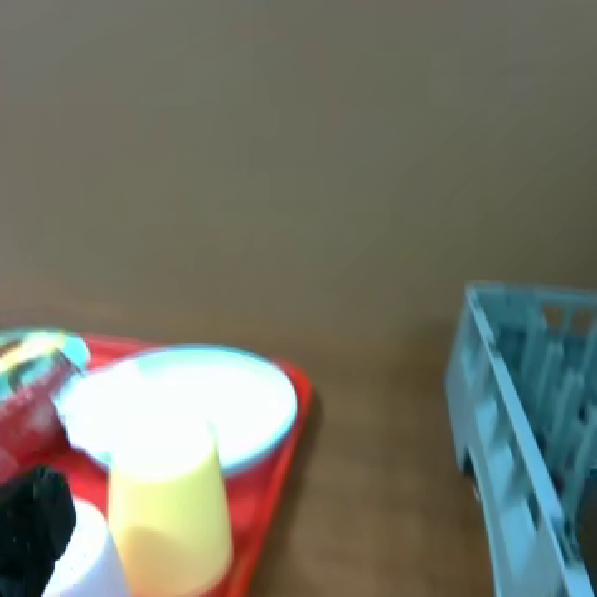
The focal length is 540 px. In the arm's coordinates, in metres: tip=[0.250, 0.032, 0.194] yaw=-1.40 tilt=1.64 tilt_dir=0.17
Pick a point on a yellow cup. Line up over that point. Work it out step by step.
Yellow cup: pixel (174, 481)
Spot straight below the gripper: below the picture
Offset right in the picture: about -0.069 m
Offset up in the picture: about 0.153 m
Picture right, in the arm's axes = (cos(yaw), sin(yaw)) = (cos(-1.40), sin(-1.40)) = (0.170, -0.985)
Picture up, in the arm's axes = (-sin(yaw), cos(yaw)) = (0.985, 0.170)
Move = offset right * picture right + offset up * picture up = -0.069 * (0.170, -0.985) + 0.153 * (0.985, 0.170) = (0.139, 0.094) m
Goal = tip + move = (0.250, 0.032) + (0.139, 0.094) = (0.389, 0.126) m
Distance to move = sqrt(0.139^2 + 0.094^2) = 0.168 m
Lined up to begin with (within 0.02 m)? 0.168 >= 0.02, so no
